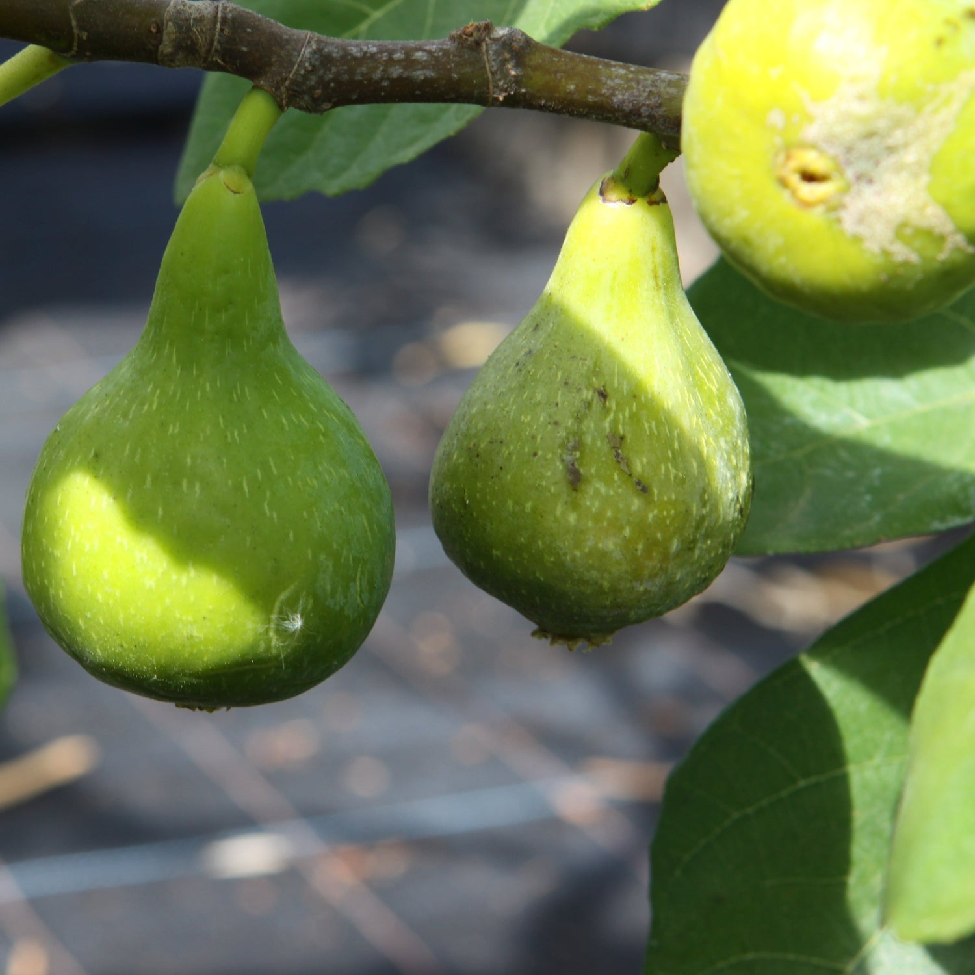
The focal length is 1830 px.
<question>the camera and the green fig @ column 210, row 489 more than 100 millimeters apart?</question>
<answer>yep</answer>
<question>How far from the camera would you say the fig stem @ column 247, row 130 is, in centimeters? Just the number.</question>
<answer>22.4</answer>
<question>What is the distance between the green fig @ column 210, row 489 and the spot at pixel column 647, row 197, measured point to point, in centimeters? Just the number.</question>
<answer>6.8</answer>
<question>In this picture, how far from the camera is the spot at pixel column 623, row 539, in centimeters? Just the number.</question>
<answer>22.8</answer>
